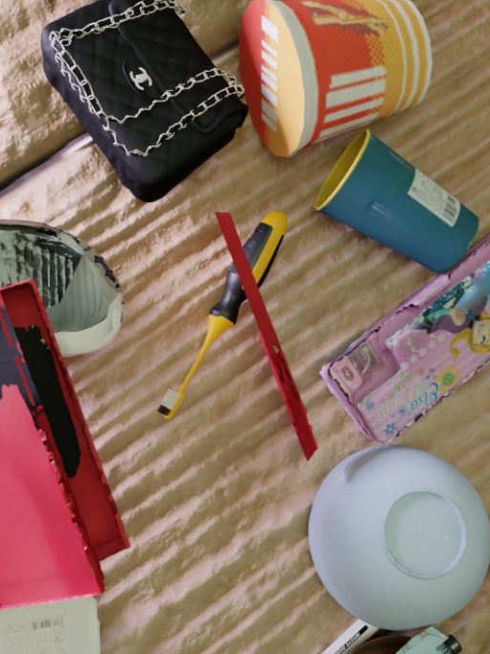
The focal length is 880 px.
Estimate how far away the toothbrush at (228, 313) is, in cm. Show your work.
Opposite edges: (283, 212), (162, 414)
Physical size across the line of sight ≈ 19.6 cm
Apparent size = √((283 - 162)² + (414 - 212)²) = 235 px
Distance from the camera = focal length × physical size / apparent size = 880 × 19.6 / 235 = 73.4 cm
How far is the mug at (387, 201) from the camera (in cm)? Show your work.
Opposite edges: (335, 164), (466, 251)
Physical size across the line of sight ≈ 13.2 cm
Apparent size = √((466 - 335)² + (251 - 164)²) = 157 px
Distance from the camera = focal length × physical size / apparent size = 880 × 13.2 / 157 = 74.0 cm
